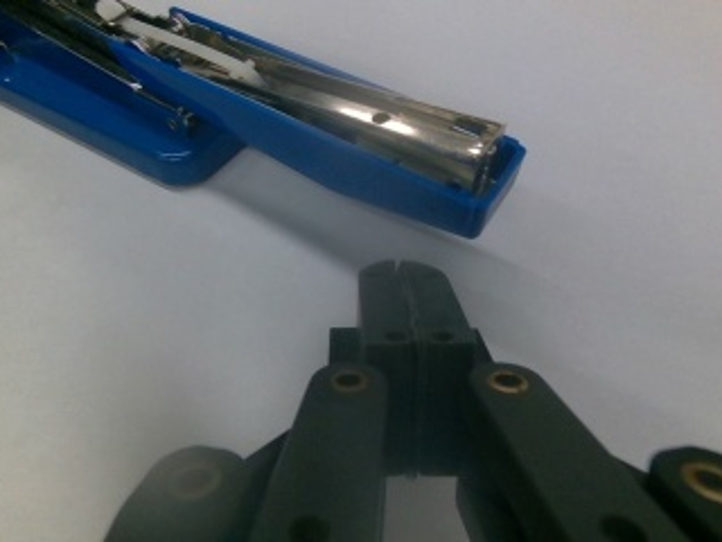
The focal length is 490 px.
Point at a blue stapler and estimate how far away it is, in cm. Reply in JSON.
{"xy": [163, 86], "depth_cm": 13.7}
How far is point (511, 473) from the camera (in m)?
0.05
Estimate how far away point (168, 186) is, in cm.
14.7
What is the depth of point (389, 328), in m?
0.08
